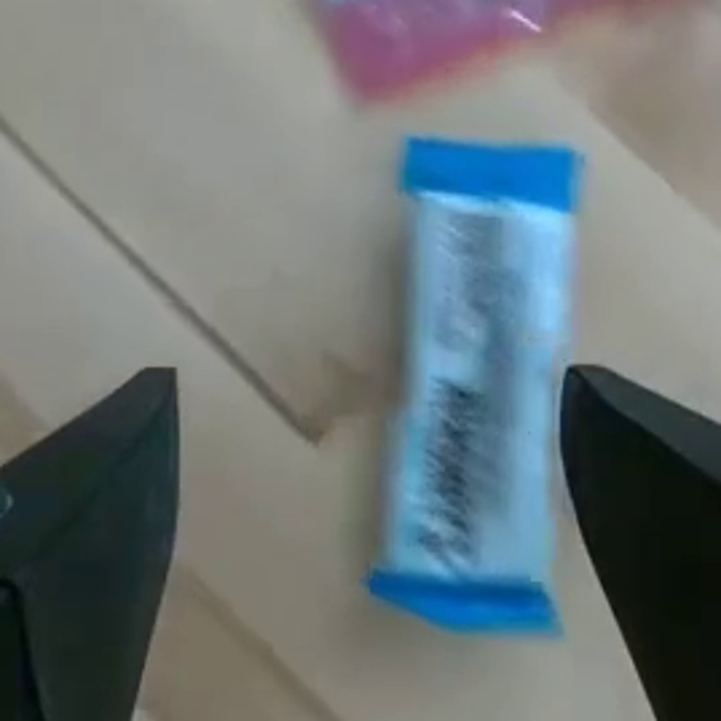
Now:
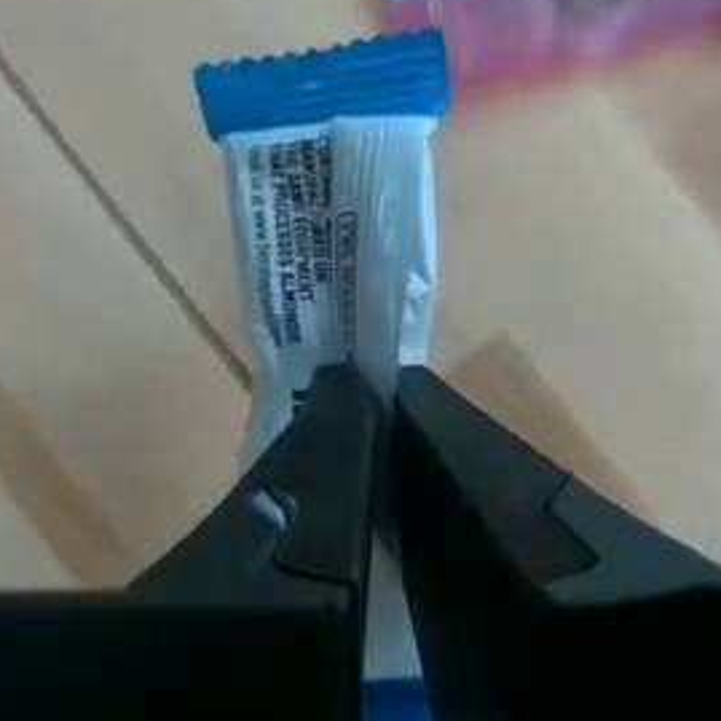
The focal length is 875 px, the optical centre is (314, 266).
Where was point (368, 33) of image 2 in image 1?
[312, 42]
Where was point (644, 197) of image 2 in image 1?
[583, 153]
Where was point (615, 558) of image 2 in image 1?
on the gripper
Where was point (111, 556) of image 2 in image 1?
hidden
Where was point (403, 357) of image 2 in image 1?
moved
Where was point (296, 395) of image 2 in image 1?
moved
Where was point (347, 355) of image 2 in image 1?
moved
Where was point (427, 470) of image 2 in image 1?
on the gripper
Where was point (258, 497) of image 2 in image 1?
on the gripper
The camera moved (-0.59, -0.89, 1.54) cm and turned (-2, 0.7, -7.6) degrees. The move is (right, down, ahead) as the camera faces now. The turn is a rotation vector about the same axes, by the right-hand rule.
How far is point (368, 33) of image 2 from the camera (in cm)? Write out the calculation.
Same point in image 1: (312, 42)
Lens distortion: small
Without the rotation = (312, 42) rotated by (2, -0.7, 7.6) degrees = (333, 10)
Shift in x = 333 − 368 = -35 px
Pixels from centre = 333 − 314 = 19 px
Depth = (focal length × move right − pixels from centre × move ahead) / shift = (875 × (-0.59) − 19 × 1.54) / (-35) = (-516.25 − 29.26) / (-35) = -545.51 / (-35) = 15.6 cm
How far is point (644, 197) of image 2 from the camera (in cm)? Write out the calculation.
Same point in image 1: (583, 153)
Lens distortion: small
Without the rotation = (583, 153) rotated by (2, -0.7, 7.6) degrees = (587, 158)
Shift in x = 587 − 644 = -57 px
Pixels from centre = 587 − 314 = 273 px
Depth = (focal length × move right − pixels from centre × move ahead) / shift = (875 × (-0.59) − 273 × 1.54) / (-57) = (-516.25 − 420.42) / (-57) = -936.67 / (-57) = 16.4 cm
